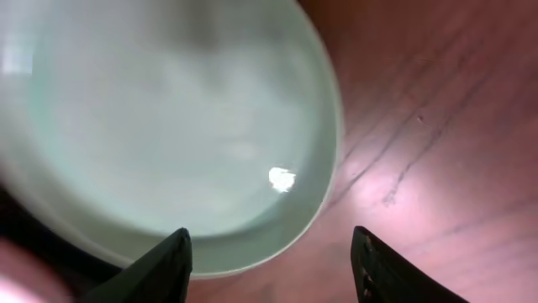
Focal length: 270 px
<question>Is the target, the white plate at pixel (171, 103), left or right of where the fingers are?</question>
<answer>left</answer>
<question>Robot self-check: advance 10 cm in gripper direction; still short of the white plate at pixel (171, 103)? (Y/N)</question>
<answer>N.</answer>
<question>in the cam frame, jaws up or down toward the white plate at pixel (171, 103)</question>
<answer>up</answer>
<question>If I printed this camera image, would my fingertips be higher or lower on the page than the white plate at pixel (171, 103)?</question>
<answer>Lower.</answer>
